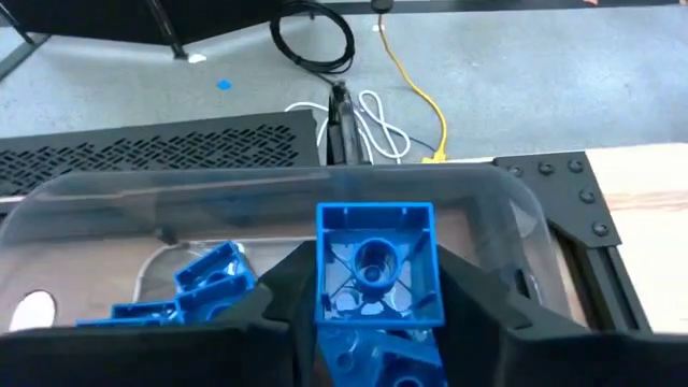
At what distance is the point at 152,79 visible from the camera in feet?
4.040

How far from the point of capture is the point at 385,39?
135.4 centimetres

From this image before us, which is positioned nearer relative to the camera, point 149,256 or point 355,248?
point 355,248

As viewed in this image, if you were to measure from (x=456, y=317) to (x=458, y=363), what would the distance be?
0.010 metres

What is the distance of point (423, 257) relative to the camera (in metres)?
0.093

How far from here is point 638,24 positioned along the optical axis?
4.885 feet

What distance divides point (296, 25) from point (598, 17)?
1.300 m

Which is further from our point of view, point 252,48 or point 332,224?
point 252,48

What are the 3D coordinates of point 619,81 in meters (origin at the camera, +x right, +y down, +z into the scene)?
(1.068, -0.442, 1.336)

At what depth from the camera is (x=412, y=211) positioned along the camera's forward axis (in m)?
0.089

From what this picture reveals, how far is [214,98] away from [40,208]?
1.136 metres

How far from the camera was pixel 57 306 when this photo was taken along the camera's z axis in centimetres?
18.4

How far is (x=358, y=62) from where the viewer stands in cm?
130.0

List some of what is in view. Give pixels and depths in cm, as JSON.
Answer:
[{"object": "blue block", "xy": [375, 263], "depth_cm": 9.1}]

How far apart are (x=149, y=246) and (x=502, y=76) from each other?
1407mm

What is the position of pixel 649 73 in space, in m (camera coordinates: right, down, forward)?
(1.212, -0.482, 1.367)

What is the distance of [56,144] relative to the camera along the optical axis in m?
0.482

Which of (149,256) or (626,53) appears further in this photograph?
(626,53)
